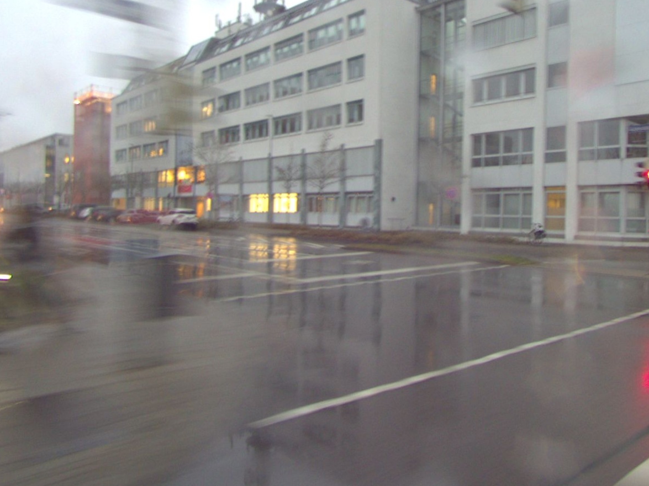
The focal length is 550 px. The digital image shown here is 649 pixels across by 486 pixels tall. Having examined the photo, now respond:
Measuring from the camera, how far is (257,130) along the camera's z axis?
55835 millimetres

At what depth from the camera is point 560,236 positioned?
3131 centimetres

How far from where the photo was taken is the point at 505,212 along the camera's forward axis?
3445 centimetres

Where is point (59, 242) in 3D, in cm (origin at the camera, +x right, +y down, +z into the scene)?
(-320, -1, 676)

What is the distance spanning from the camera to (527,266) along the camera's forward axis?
53.6 ft

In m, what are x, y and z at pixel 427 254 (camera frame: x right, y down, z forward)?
(3.81, 0.39, 20.06)

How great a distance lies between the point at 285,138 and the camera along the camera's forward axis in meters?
51.8

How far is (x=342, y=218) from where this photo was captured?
1804 inches

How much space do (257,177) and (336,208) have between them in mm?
12212

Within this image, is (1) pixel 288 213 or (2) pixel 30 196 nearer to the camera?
(2) pixel 30 196

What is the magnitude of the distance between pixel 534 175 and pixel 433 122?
16423 millimetres

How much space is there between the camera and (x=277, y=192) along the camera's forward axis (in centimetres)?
5342

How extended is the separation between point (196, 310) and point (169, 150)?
65.9 m

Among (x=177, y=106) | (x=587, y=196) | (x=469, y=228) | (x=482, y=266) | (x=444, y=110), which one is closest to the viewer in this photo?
(x=482, y=266)

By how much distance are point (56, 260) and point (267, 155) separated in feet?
159

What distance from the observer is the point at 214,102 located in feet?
207

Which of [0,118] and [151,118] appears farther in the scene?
[151,118]

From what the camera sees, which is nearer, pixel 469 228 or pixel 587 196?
pixel 587 196

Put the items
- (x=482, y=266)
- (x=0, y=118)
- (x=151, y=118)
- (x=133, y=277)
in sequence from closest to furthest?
(x=133, y=277)
(x=482, y=266)
(x=0, y=118)
(x=151, y=118)

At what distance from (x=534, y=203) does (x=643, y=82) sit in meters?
8.88

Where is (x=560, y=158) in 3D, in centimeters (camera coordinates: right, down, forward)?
(1499, -514, 3399)

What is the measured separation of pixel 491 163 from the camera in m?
35.2

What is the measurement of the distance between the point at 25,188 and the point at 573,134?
1194 inches
